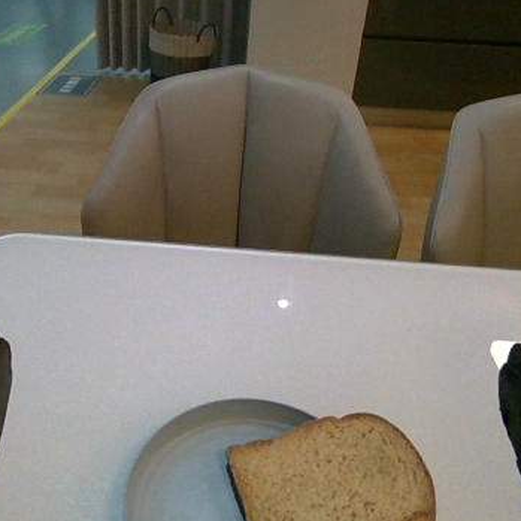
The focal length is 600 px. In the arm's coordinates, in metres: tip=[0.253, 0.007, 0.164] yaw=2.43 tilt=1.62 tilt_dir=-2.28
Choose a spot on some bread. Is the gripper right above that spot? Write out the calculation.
Bread: pixel (333, 490)
Spot straight below the gripper: below the image
Offset right in the image ≈ 0.101 m
Offset up in the image ≈ 0.217 m
Image right, in the arm's axes = (cos(yaw), sin(yaw)) = (cos(2.43), sin(2.43)) = (-0.757, 0.653)
Image up, in the arm's axes = (-sin(yaw), cos(yaw)) = (-0.653, -0.757)
Move = offset right * image right + offset up * image up = 0.101 * (-0.757, 0.653) + 0.217 * (-0.653, -0.757) = (-0.218, -0.098) m
New position = tip + move = (0.253, 0.007) + (-0.218, -0.098) = (0.035, -0.091) m
Distance to move = sqrt((-0.218)^2 + (-0.098)^2) = 0.239 m
Lined up (within 0.02 m)? 0.239 >= 0.02, so no
